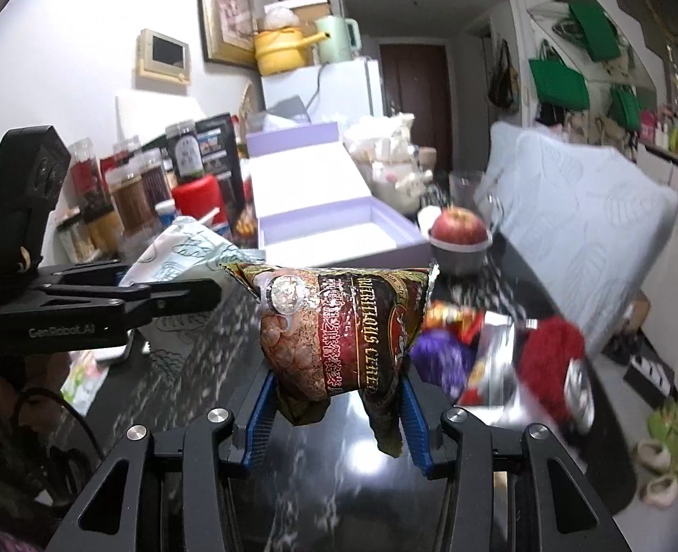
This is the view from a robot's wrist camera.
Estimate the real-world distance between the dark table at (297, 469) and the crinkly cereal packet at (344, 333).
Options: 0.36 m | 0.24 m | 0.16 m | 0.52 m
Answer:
0.16 m
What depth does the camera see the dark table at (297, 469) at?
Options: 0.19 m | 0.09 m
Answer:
0.19 m
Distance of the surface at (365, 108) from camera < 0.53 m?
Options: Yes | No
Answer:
No
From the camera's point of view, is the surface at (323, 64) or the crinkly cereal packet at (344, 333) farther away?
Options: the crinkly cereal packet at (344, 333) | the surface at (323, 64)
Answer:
the surface at (323, 64)
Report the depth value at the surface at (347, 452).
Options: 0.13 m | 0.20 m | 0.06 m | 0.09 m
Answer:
0.20 m
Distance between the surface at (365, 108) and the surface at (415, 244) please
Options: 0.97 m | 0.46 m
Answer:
0.97 m
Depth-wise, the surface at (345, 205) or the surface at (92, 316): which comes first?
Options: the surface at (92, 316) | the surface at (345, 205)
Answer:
the surface at (92, 316)
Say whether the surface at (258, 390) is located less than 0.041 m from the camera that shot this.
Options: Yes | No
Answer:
No
